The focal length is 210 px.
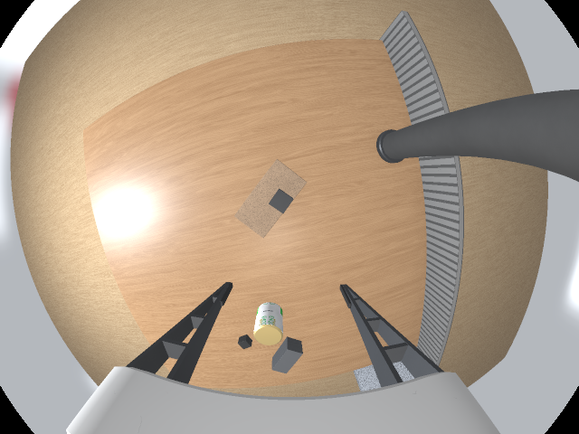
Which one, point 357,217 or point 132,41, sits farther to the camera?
point 132,41

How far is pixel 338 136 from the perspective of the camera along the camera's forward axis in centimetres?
48.6

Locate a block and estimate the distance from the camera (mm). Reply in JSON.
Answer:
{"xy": [280, 201], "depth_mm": 446}

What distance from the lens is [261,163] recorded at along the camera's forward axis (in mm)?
491

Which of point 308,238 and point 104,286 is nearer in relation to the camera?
point 308,238

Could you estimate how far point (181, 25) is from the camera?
1.08m

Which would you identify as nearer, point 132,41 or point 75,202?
point 132,41

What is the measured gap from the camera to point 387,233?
0.54 meters

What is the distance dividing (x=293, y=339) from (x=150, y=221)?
560mm

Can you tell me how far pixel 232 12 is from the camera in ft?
3.57

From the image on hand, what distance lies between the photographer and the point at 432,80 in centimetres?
33.0

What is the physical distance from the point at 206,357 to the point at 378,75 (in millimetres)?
1075

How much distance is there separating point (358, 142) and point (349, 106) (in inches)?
3.93

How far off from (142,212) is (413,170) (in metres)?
0.79

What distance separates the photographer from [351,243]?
1.757 feet

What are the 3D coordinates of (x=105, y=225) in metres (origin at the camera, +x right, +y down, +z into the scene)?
(-0.610, 0.028, 0.500)

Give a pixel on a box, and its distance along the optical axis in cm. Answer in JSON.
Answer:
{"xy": [262, 193], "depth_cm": 48.1}

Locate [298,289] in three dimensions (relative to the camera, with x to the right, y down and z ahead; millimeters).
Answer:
(26, 202, 554)

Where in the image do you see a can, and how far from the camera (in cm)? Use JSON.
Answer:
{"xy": [269, 324], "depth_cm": 45.6}

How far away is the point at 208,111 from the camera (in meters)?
0.46
